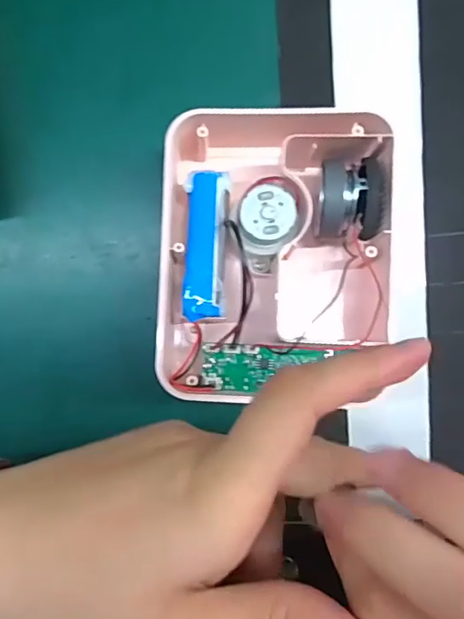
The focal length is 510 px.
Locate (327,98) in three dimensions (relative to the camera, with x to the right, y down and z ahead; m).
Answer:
(0.044, -0.105, 0.269)

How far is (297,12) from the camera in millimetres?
268

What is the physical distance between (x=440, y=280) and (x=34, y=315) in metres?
0.218

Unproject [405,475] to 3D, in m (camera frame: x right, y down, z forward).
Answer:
(0.040, 0.040, 0.127)

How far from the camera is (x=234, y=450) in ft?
0.447

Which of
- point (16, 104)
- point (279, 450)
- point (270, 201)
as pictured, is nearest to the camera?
point (279, 450)

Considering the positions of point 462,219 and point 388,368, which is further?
point 462,219

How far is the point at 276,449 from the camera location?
135 millimetres

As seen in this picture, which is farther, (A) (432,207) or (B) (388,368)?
(A) (432,207)

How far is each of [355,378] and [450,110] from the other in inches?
7.30

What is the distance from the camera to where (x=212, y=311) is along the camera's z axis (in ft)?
0.769

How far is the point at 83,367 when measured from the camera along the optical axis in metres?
0.284

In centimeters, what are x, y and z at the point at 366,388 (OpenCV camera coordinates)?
(3.5, 2.2, 14.3)

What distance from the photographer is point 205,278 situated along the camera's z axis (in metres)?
0.233

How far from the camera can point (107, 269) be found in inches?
10.66

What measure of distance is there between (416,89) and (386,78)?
0.051 feet

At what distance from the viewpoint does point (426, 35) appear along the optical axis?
27.2 cm

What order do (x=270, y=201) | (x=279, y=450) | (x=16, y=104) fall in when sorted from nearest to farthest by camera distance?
(x=279, y=450) < (x=270, y=201) < (x=16, y=104)

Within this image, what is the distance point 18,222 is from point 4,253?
19 millimetres

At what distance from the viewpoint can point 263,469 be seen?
13.4 cm

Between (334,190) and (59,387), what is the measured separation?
0.604ft

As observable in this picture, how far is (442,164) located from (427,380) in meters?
0.108

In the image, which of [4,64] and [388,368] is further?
[4,64]
